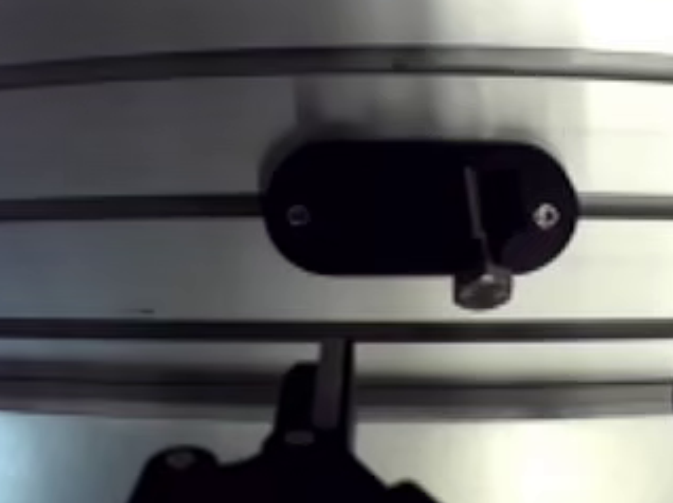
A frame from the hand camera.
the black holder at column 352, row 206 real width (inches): 1.8
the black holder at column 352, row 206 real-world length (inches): 4.1
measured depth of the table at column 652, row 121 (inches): 10.3
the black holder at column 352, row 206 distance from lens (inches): 10.2
